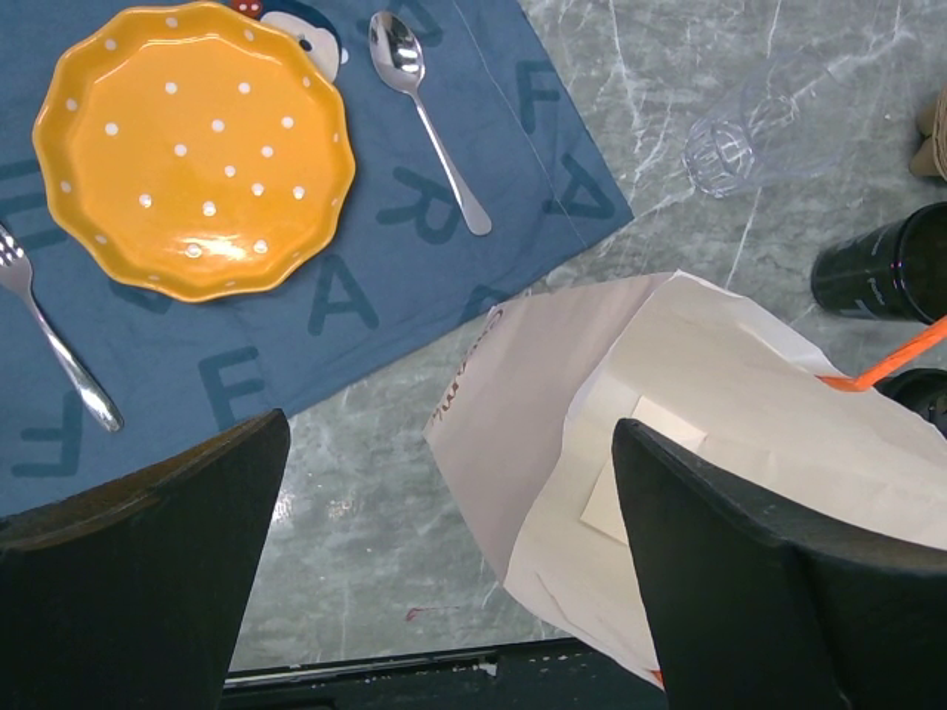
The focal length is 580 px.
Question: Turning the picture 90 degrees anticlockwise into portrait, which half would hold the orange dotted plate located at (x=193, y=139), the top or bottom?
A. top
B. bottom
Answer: B

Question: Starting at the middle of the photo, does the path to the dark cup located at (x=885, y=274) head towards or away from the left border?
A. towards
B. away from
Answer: B

